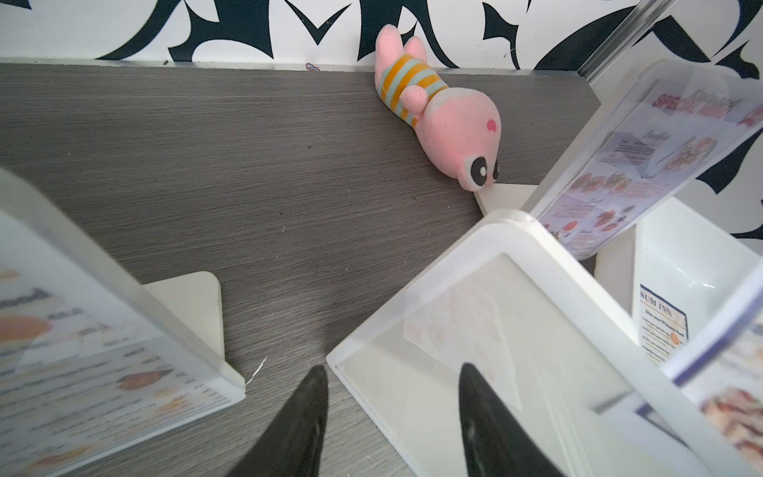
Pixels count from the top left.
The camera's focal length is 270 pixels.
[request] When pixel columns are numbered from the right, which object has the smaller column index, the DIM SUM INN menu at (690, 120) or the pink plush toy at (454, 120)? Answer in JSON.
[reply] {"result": "the DIM SUM INN menu"}
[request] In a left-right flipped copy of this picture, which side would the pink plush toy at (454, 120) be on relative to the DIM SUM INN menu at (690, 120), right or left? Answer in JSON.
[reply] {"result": "right"}
